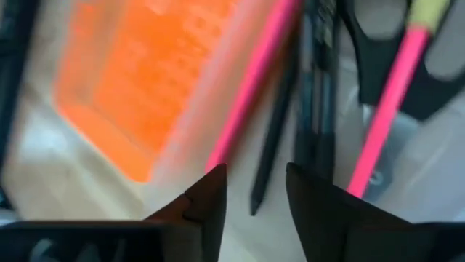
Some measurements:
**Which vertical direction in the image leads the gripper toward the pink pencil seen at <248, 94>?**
up

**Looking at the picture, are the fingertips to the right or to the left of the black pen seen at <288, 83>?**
left

